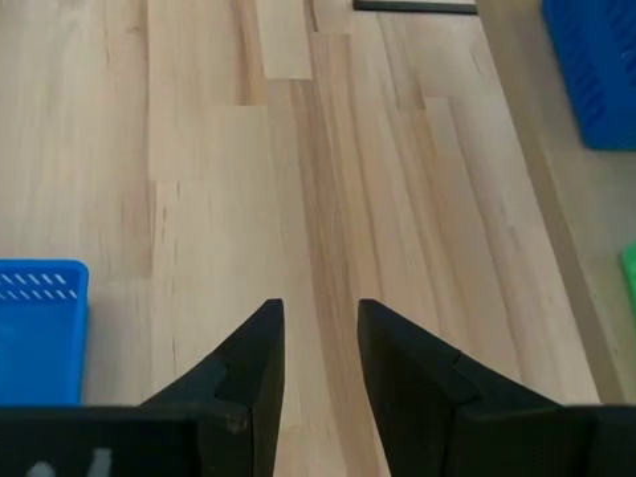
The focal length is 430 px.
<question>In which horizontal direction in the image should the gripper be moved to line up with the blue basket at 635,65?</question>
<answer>right</answer>
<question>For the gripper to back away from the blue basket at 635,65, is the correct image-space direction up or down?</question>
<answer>down</answer>
